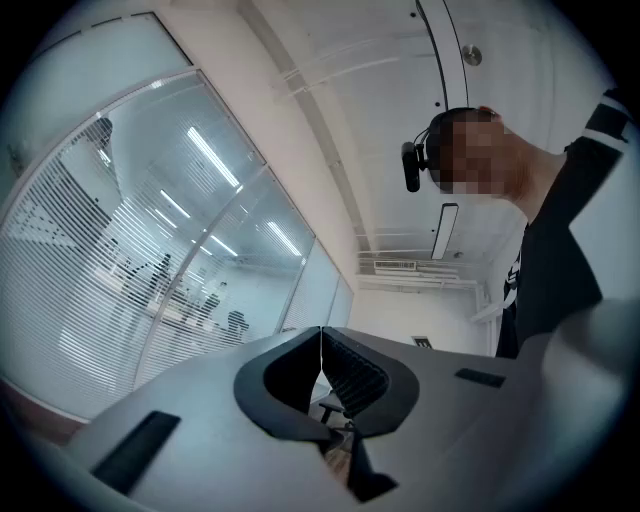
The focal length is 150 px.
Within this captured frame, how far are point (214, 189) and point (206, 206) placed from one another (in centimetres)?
12.2

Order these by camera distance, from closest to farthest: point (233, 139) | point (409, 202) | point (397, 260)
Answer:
point (233, 139) → point (409, 202) → point (397, 260)

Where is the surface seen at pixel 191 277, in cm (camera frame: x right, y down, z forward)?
(-71.2, 12.5, 68.1)

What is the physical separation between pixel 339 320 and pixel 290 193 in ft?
7.06

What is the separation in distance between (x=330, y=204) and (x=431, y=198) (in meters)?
1.51

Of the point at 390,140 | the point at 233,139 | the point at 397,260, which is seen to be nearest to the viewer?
the point at 233,139

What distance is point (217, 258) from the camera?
830 millimetres

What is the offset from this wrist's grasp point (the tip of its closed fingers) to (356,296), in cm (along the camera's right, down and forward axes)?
(81.7, 90.1, 323.2)

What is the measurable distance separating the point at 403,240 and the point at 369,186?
1.33m

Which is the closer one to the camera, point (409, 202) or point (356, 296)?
point (409, 202)

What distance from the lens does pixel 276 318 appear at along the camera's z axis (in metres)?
1.27

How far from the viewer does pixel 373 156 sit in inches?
65.84

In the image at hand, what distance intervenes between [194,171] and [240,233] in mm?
487

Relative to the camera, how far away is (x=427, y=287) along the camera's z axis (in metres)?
2.96

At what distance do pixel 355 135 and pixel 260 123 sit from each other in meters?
1.12

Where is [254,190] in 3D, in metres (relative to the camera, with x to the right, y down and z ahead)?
(-0.499, -0.490, 1.038)

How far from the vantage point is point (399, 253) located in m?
3.04

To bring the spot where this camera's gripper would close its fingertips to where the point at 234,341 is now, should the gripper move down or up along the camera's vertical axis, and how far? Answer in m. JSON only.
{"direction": "down", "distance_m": 0.566}

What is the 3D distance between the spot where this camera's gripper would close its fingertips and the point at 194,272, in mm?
922

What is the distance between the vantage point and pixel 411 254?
2943 millimetres

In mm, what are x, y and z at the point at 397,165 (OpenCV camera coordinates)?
(998, -1164, 1665)

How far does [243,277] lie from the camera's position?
1.00 metres

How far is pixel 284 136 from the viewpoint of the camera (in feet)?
4.08

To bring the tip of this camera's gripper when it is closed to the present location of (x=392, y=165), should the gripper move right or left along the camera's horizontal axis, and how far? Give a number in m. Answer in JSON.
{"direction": "right", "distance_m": 0.930}

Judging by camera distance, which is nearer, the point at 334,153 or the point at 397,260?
the point at 334,153

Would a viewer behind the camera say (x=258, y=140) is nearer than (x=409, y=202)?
Yes

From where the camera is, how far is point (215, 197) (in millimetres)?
779
